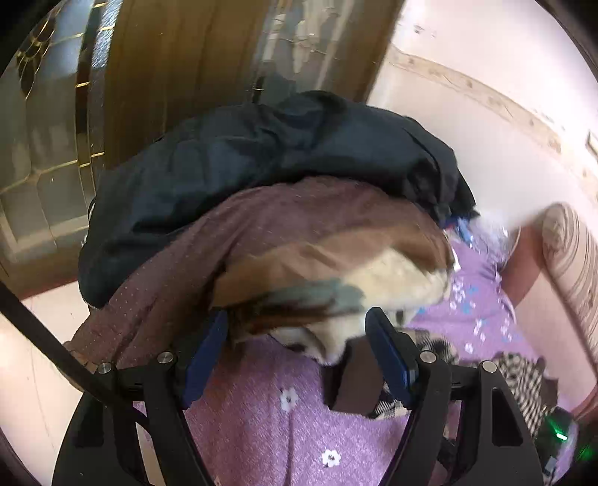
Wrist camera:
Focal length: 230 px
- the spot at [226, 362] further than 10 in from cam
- no
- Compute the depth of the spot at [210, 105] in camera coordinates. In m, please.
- 0.550 m
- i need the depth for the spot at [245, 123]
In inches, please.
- 8.2 in
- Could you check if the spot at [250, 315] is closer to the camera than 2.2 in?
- no
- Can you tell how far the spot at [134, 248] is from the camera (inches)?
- 6.6 in
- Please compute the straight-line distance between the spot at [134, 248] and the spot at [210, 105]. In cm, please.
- 58.3 cm
